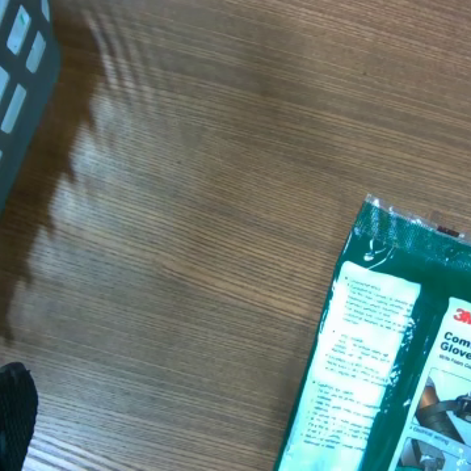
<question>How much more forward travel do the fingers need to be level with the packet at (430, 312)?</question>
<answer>15.1 cm</answer>
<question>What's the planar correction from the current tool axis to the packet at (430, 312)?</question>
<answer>right: 11.0 cm / down: 9.1 cm</answer>
